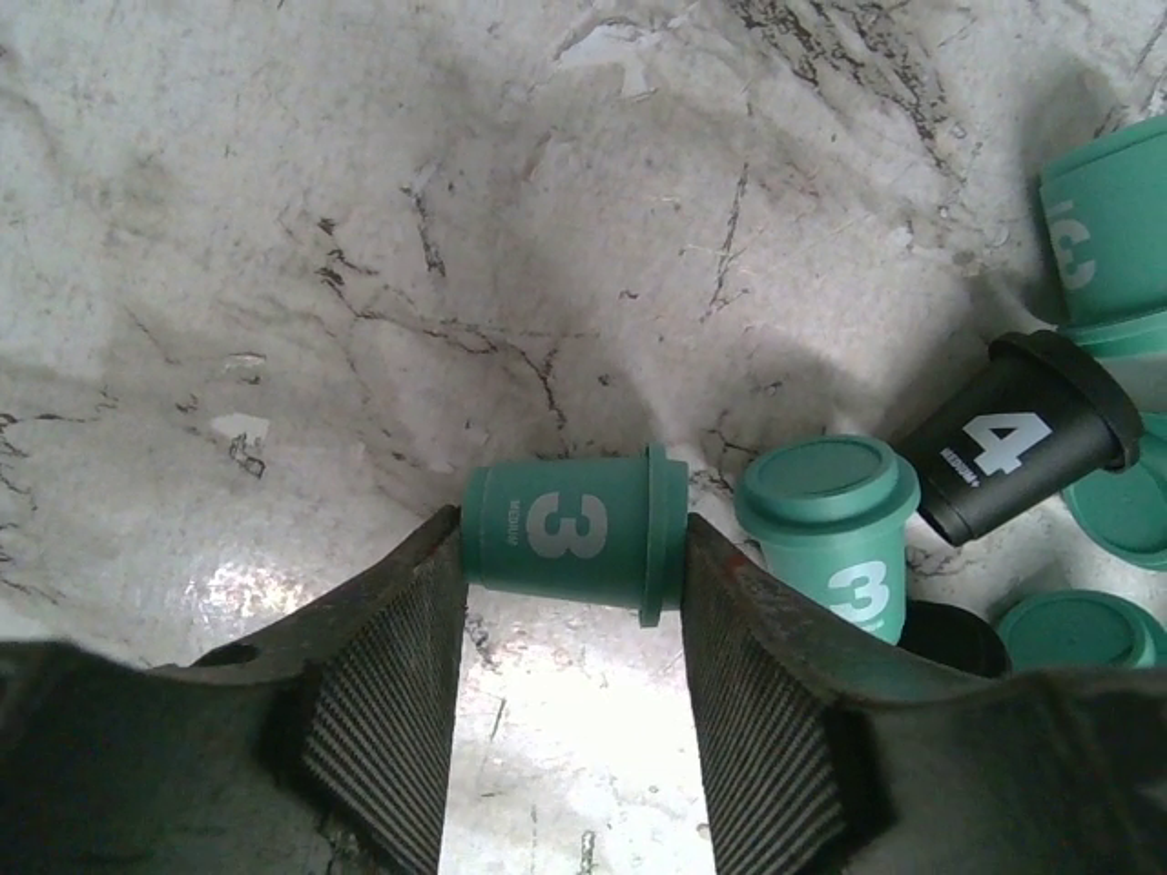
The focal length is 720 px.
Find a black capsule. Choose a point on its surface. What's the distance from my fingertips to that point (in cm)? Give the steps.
Where the fingertips would meet: pixel (552, 526), depth ≈ 15.0 cm
Black capsule: pixel (1012, 438), depth ≈ 14.1 cm
Ahead = object depth − fingertip depth = 14.1 − 15.0 = -0.9 cm
Right of the fingertips ≈ 9.2 cm
Down from the fingertips ≈ -1.8 cm
Straight-line distance = √(ahead² + right² + down²) = √((-0.9)² + 9.2² + (-1.8)²) = 9.4 cm
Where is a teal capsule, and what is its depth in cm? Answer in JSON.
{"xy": [557, 533], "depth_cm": 13.1}
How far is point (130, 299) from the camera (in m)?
0.140
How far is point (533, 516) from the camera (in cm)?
13.2
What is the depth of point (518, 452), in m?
0.156
